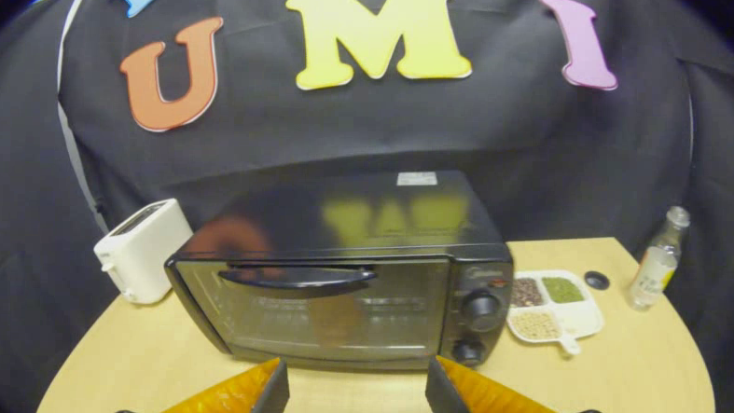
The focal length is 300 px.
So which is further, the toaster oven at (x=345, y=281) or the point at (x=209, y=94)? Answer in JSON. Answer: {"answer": "point at (x=209, y=94)"}
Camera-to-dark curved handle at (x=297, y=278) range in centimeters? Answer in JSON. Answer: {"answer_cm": 22.2}
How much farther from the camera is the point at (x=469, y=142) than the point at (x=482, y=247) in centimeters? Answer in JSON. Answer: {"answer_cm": 37.3}
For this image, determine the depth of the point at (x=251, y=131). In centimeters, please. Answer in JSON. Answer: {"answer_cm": 61.7}
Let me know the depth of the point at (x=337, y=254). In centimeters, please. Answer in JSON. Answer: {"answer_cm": 23.5}
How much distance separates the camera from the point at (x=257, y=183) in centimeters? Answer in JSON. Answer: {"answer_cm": 65.6}
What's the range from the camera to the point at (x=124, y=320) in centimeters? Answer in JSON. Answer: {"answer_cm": 41.7}
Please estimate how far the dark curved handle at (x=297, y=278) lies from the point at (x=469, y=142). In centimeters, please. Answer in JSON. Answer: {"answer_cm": 50.9}
